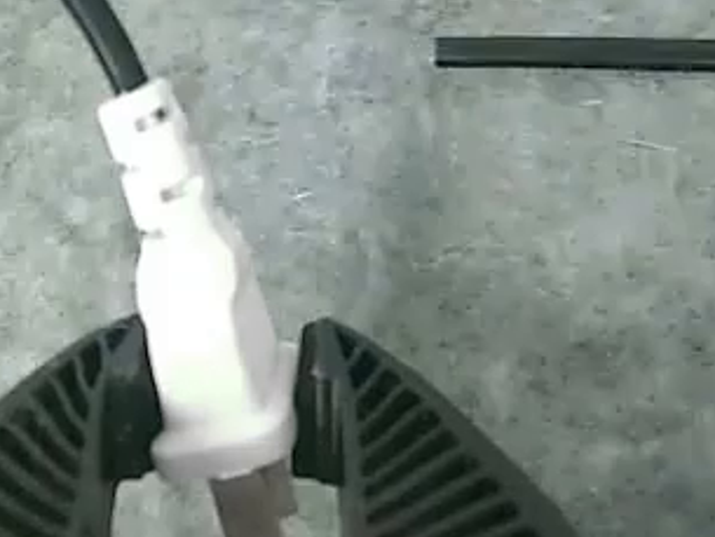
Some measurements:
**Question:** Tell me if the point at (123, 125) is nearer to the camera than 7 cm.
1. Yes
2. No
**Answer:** 2.

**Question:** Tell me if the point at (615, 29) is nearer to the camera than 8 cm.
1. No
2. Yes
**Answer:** 1.

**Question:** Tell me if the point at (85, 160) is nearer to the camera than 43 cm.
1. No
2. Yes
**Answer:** 2.

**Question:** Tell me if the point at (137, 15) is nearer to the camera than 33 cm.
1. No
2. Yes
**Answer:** 2.

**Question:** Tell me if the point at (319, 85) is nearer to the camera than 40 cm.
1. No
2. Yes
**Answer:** 2.

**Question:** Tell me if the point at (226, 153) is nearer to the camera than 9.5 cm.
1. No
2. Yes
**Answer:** 1.

